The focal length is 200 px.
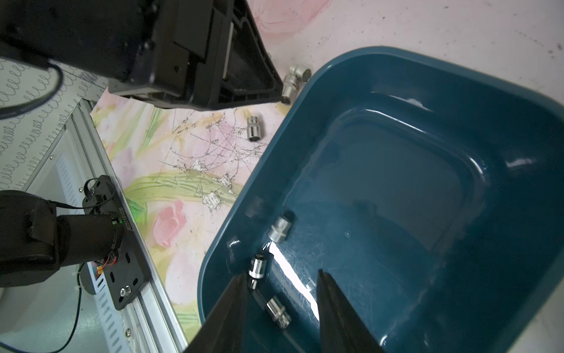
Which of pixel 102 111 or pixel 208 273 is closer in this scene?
pixel 208 273

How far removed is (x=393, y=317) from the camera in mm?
163

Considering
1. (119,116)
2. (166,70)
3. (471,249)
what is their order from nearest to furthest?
(166,70) → (471,249) → (119,116)

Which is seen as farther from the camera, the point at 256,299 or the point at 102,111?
the point at 102,111

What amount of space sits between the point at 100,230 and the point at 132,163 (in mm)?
106

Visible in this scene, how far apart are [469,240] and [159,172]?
0.36 metres

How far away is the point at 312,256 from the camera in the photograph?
0.20 m

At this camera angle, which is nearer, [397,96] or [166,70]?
[166,70]

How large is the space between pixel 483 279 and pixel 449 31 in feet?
0.64

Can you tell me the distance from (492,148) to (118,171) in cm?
47.6

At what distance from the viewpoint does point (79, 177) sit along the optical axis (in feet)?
1.26

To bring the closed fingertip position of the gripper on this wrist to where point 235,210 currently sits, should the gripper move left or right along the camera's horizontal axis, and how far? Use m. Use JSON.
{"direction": "left", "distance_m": 0.036}

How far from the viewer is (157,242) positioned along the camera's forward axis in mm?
285

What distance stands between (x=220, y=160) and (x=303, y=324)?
0.20 meters

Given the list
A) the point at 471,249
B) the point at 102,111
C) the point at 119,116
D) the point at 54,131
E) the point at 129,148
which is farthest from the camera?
the point at 54,131

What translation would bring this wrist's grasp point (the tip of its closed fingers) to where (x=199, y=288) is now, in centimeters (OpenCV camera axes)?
(-6.7, 4.0, 7.1)

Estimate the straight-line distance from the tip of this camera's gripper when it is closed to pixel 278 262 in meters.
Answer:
0.12

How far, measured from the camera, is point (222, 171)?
258 mm

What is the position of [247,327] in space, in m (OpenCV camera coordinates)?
(-0.032, 0.147, 0.201)

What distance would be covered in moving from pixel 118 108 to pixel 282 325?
1.429 feet

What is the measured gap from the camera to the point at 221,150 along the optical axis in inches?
10.39

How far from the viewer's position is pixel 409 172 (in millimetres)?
174

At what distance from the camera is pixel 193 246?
26.0 cm

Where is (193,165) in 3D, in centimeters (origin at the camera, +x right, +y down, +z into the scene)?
(-12.1, -1.0, 28.0)

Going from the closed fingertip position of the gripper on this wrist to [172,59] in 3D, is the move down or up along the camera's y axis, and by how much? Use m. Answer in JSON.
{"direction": "up", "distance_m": 0.098}

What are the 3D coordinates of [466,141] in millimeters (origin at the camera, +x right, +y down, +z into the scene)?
(146, -22, 154)

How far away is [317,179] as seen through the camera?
0.20m
